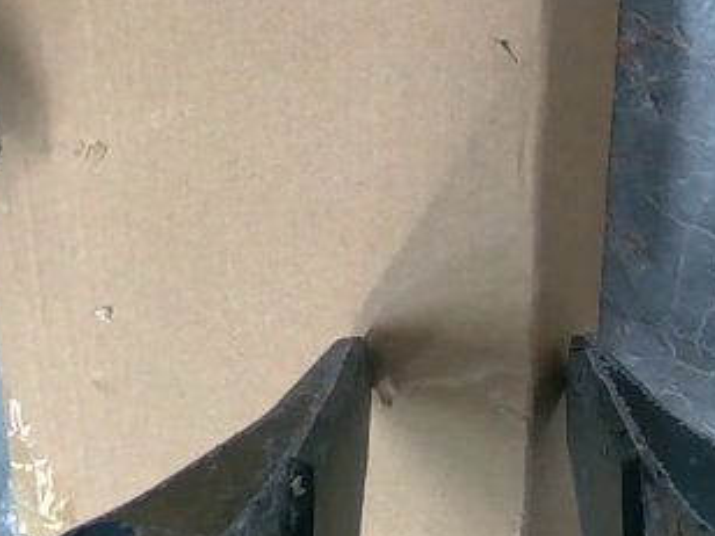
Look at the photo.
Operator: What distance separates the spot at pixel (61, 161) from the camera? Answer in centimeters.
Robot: 18.1cm.
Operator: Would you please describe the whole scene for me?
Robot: A brown cardboard box fills most of the view, with a few small scuffs and dents and some shiny clear tape at the lower left. Two dark, worn gripper jaws reach in from the bottom, one on either side of the box's right edge. A grey-blue surface with pale veins is visible along the right side.
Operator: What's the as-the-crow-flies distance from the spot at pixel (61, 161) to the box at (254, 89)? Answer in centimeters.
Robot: 5.1cm.
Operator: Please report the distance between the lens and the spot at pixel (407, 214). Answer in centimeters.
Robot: 13.9cm.
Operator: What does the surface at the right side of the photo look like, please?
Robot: Grey-blue with pale, marble-like veins
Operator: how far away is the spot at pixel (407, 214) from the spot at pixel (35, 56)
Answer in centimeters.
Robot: 8.3cm.
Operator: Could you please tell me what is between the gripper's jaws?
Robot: The edge of a cardboard box
